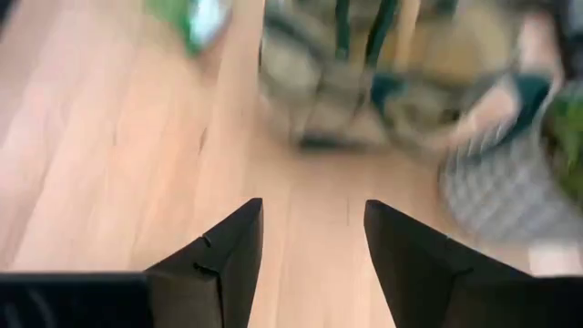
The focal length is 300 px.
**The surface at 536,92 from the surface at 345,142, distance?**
About 160 millimetres, straight-line.

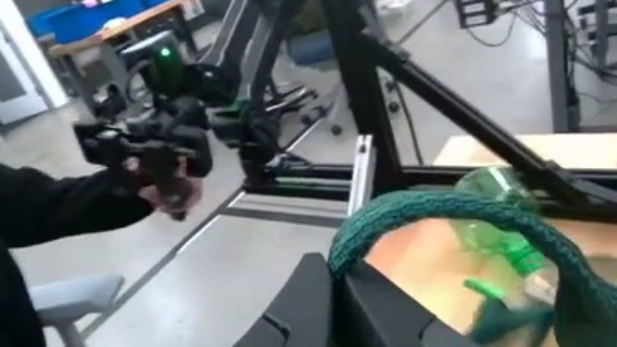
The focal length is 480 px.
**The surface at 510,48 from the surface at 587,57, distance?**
About 721 millimetres, straight-line.

